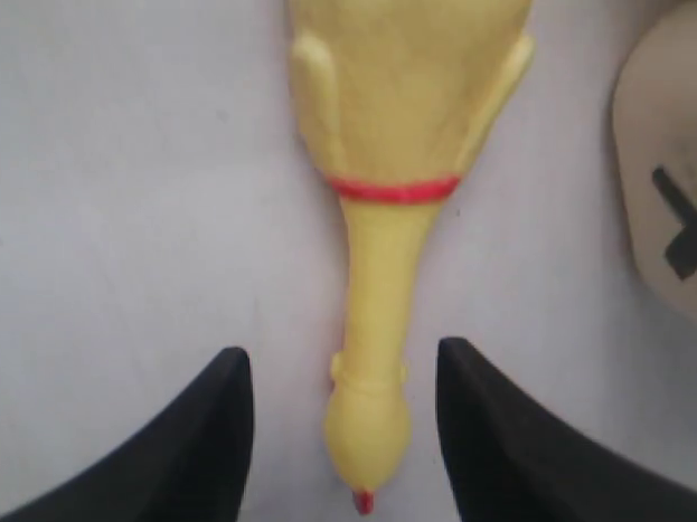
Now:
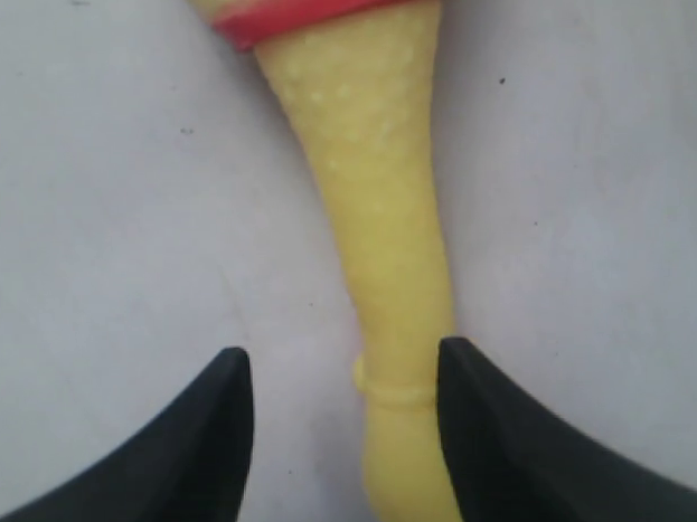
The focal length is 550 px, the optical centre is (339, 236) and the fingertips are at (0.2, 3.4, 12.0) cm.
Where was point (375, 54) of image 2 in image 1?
[411, 219]
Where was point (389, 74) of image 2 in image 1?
[413, 228]
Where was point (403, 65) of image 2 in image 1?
[420, 225]
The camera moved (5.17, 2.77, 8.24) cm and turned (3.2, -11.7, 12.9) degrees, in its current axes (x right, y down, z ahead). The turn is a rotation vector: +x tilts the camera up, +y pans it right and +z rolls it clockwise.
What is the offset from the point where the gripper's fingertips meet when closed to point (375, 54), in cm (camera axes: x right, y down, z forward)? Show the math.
Match in image 1: (411, 219)
Lens distortion: small
Without the rotation = (411, 219) rotated by (-3.2, 11.7, -12.9) degrees = (526, 220)
Disparity in y = 220 - 54 = 166 px
Pixels from centre = 220 - 236 = -16 px
Depth = (focal length * move down - pixels from centre * move ahead) / disparity = (550 * 2.77 - (-16) * 8.24) / 166 = (1523.5 - (-131.84)) / 166 = 1655.34 / 166 = 10.0 cm
Right of the camera = (x - centre x) * depth / focal length = (375 - 339) * 10.0 / 550 = 0.7 cm
Down from the camera = (y - centre y) * depth / focal length = (54 - 236) * 10.0 / 550 = -3.3 cm
Offset = (right, down, depth) - fingertips = (0.7, -3.3, 10.0) - (0.2, 3.4, 12.0) = (0.5, -6.7, -2.0) cm
Between the fingers? no
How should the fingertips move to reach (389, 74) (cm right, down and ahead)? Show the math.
Match in image 1: (413, 228)
Lens distortion: small
Without the rotation = (413, 228) rotated by (-3.2, 11.7, -12.9) degrees = (531, 229)
Disparity in y = 229 - 74 = 155 px
Pixels from centre = 229 - 236 = -7 px
Depth = (focal length * move down - pixels from centre * move ahead) / disparity = (550 * 2.77 - (-7) * 8.24) / 155 = (1523.5 - (-57.68)) / 155 = 1581.18 / 155 = 10.2 cm
Right of the camera = (x - centre x) * depth / focal length = (389 - 339) * 10.2 / 550 = 0.9 cm
Down from the camera = (y - centre y) * depth / focal length = (74 - 236) * 10.2 / 550 = -3.0 cm
Offset = (right, down, depth) - fingertips = (0.9, -3.0, 10.2) - (0.2, 3.4, 12.0) = (0.7, -6.4, -1.8) cm
Between the fingers? no
